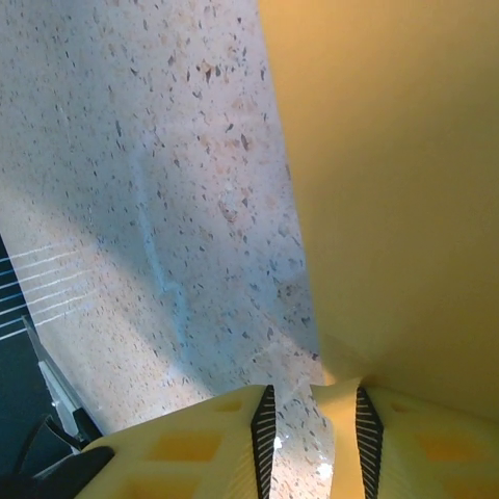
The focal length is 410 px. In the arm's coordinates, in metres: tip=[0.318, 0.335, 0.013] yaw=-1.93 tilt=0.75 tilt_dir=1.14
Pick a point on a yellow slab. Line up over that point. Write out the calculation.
Yellow slab: at (463, 135)
Where the gripper would land: (329, 394)
Gap right in the picture ≈ 0.023 m
Gap up in the picture ≈ 0.061 m
Picture right, in the arm's axes = (cos(yaw), sin(yaw)) = (cos(-1.93), sin(-1.93)) = (-0.352, -0.936)
Picture up, in the arm's axes = (-sin(yaw), cos(yaw)) = (0.936, -0.352)
Move = gap right × picture right + gap up × picture up = 0.023 × (-0.352, -0.936) + 0.061 × (0.936, -0.352) = (0.049, -0.043) m
Target = tip + move = (0.318, 0.335) + (0.049, -0.043) = (0.367, 0.292) m
Distance to move = √(0.049² + (-0.043)²) = 0.065 m
Lined up already (within 0.02 m)? 0.065 ≥ 0.02, so no
